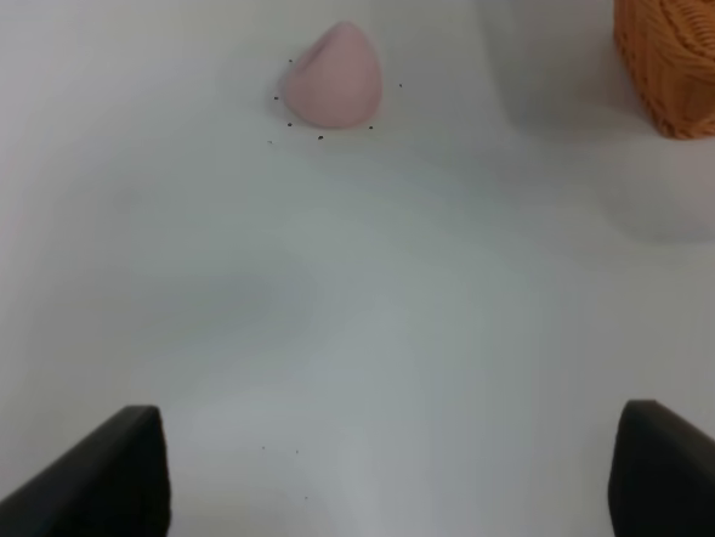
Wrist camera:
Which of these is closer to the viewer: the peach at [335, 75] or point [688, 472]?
point [688, 472]

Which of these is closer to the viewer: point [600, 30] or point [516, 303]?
point [516, 303]

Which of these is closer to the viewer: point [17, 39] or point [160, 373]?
point [160, 373]

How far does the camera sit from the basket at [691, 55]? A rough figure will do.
roughly 38cm

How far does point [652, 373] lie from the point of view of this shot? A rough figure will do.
roughly 39cm

